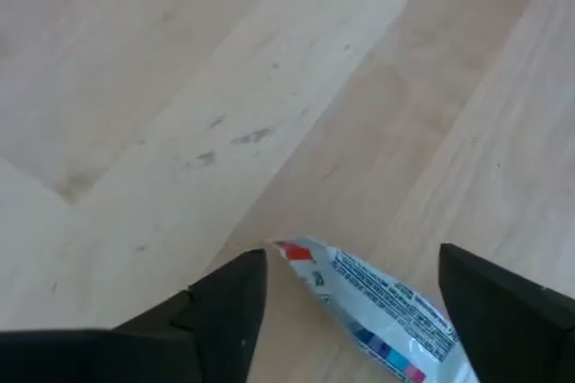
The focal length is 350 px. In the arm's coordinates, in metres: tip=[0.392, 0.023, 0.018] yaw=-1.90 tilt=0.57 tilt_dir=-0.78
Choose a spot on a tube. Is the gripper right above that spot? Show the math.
Tube: pixel (375, 309)
Spot straight below the gripper: (335, 256)
Gap right in the picture ≈ 0.012 m
Gap up in the picture ≈ -0.018 m
Picture right, in the arm's axes = (cos(yaw), sin(yaw)) = (cos(-1.90), sin(-1.90)) = (-0.323, -0.946)
Picture up, in the arm's axes = (-sin(yaw), cos(yaw)) = (0.946, -0.323)
Move = gap right × picture right + gap up × picture up = 0.012 × (-0.323, -0.946) + (-0.018) × (0.946, -0.323) = (-0.021, -0.006) m
Target = tip + move = (0.392, 0.023) + (-0.021, -0.006) = (0.371, 0.017) m
Distance to move = √((-0.021)² + (-0.006)²) = 0.022 m
Lined up (within 0.02 m)? 0.022 ≥ 0.02, so no
